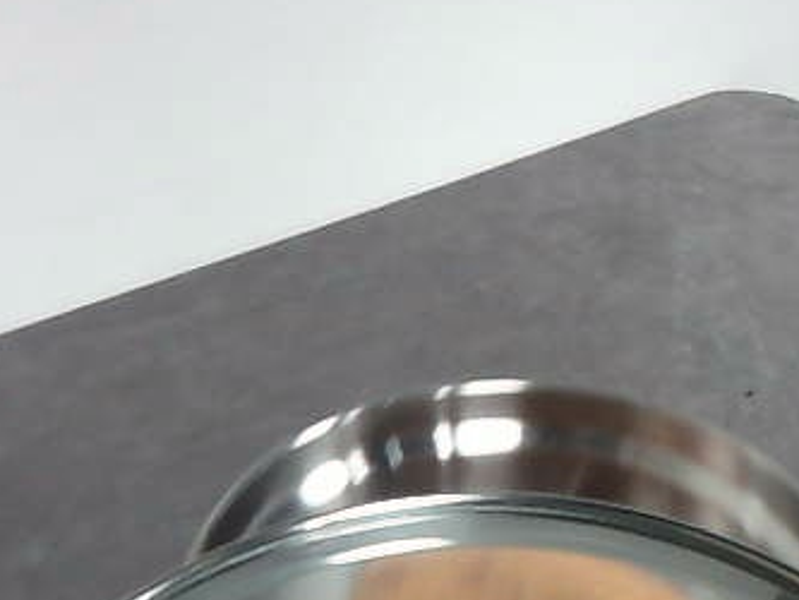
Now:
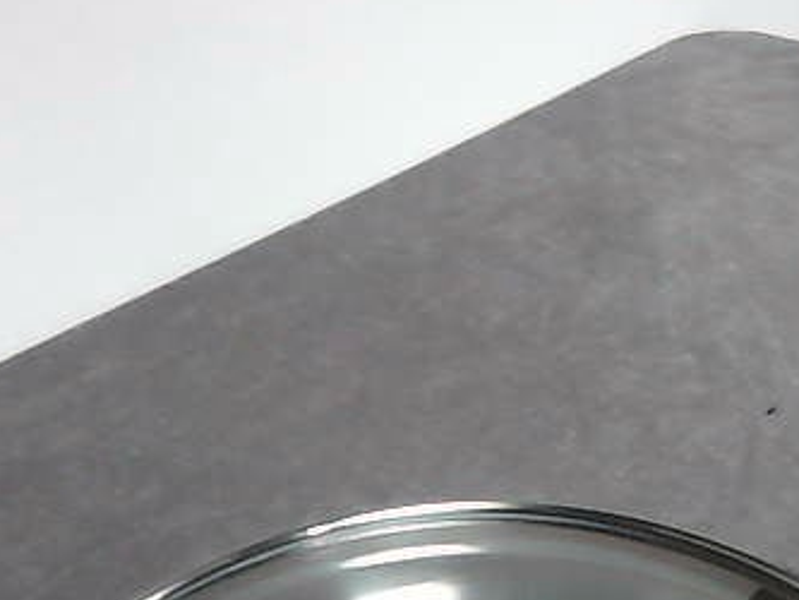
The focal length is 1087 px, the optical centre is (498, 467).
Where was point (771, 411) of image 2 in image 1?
[749, 394]
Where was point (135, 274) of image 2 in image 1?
[237, 235]
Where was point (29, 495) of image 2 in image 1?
[148, 393]
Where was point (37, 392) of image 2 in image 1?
[153, 318]
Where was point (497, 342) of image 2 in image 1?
[532, 319]
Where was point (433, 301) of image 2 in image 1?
[481, 283]
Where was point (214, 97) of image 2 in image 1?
[320, 96]
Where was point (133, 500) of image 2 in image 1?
[230, 406]
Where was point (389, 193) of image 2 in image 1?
[451, 194]
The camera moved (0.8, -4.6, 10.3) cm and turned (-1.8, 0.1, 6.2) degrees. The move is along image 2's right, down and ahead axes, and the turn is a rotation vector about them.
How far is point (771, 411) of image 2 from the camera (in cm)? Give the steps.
Same point in image 1: (749, 394)
Lens distortion: small
Corrected for the turn = (749, 394) rotated by (1.8, -0.1, -6.2) degrees = (737, 333)
Parallax in y = 333 - 411 = -78 px
Pixels from centre = 333 - 467 = -134 px
Depth = (focal length · move down - pixels from centre · move ahead) / parallax = (1087 · (-4.6) - (-134) · 10.3) / (-78) = (-5000.2 - (-1380.2)) / (-78) = -3620 / (-78) = 46.4 cm
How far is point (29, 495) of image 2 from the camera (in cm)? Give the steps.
Same point in image 1: (148, 393)
Lens distortion: small
Corrected for the turn = (148, 393) rotated by (1.8, -0.1, -6.2) degrees = (137, 397)
Parallax in x = 137 - 29 = 108 px
Pixels from centre = 137 - 498 = -361 px
Depth = (focal length · move right - pixels from centre · move ahead) / parallax = (1087 · 0.8 - (-361) · 10.3) / 108 = (869.6 - (-3718.3)) / 108 = 4587.9 / 108 = 42.5 cm
